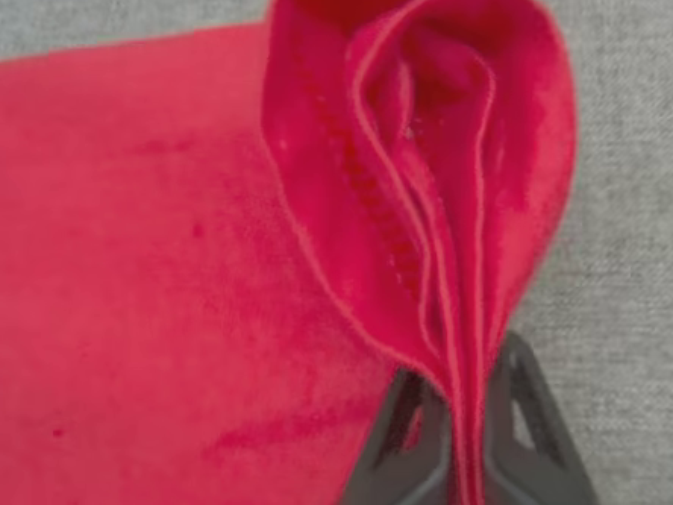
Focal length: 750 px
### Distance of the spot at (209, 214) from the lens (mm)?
141 mm.

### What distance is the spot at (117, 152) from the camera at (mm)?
150 mm.

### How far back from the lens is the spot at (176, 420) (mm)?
128 mm.

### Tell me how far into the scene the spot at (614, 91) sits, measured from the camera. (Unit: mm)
142 mm.

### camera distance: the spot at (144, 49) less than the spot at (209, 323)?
No.

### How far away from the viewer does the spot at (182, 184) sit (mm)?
145 mm.

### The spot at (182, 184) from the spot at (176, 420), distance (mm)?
44 mm.

